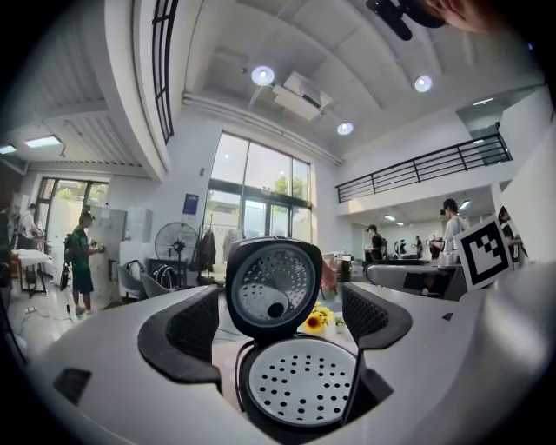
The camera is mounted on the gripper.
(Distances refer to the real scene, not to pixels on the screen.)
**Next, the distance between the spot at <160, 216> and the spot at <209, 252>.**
Best guess: 131.9 cm.

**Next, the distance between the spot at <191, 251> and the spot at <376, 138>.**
Best guess: 665.5 cm.

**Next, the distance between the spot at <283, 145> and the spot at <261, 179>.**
Best guess: 148.1 cm.

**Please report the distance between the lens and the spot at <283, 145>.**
It's about 408.8 cm away.

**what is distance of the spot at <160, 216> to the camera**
Roughly 213.2 cm from the viewpoint.

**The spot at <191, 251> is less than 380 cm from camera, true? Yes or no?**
yes

